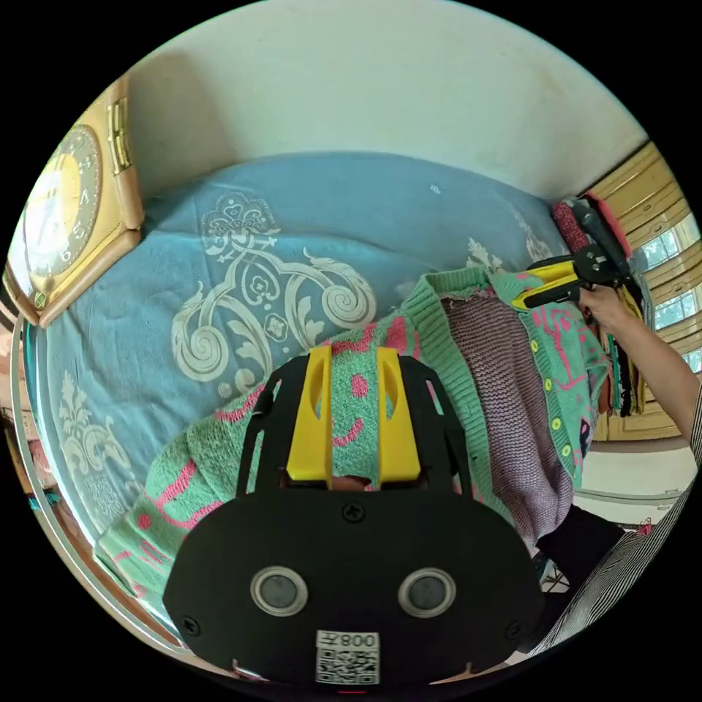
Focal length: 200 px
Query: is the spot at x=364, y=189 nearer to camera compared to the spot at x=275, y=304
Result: no
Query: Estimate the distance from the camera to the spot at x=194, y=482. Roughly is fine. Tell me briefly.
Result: The depth is 0.14 metres.
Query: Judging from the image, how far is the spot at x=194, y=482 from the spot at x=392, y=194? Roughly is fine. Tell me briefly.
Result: Approximately 0.51 metres.
